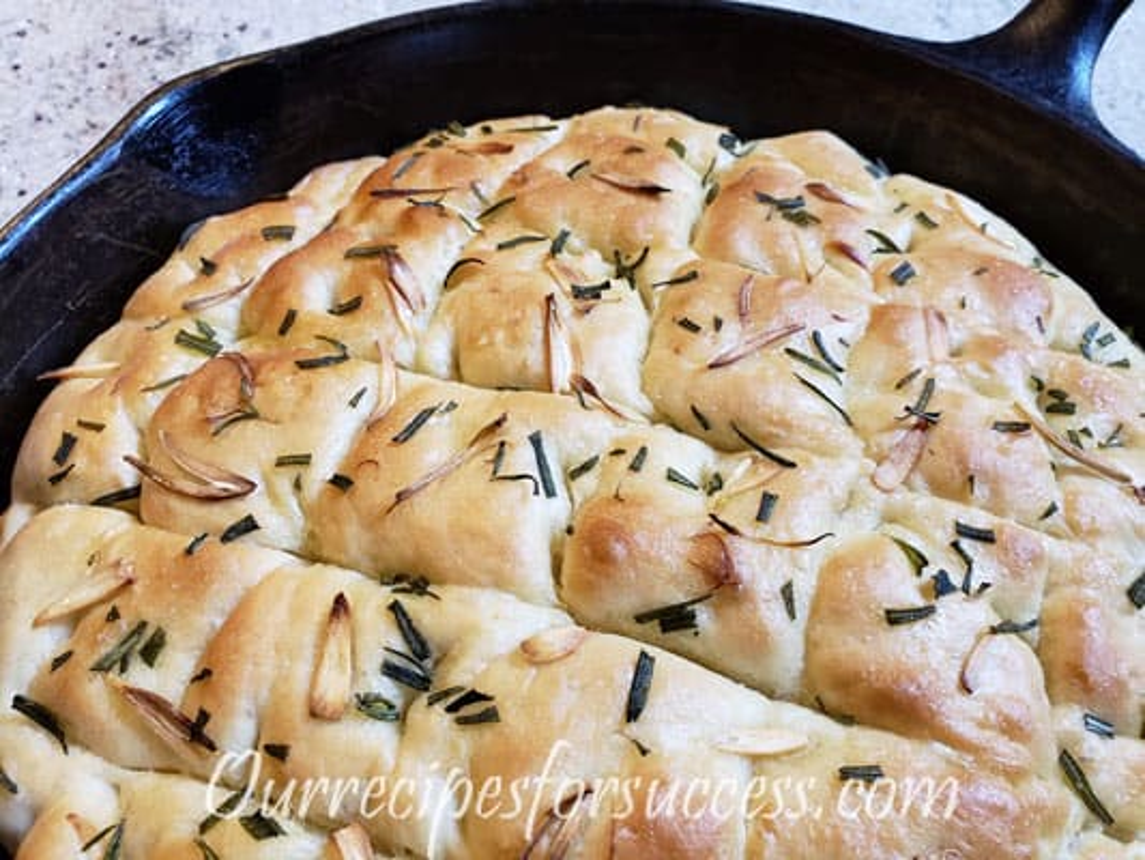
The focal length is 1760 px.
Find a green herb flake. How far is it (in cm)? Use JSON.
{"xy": [1083, 787], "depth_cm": 31.7}
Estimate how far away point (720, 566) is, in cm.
32.9
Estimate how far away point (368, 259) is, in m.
0.399
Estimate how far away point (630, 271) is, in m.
0.391
